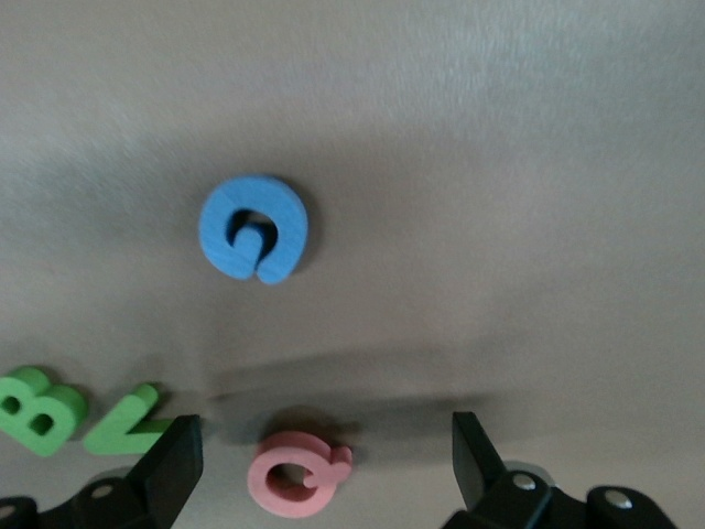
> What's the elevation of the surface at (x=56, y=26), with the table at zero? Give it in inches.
0.0
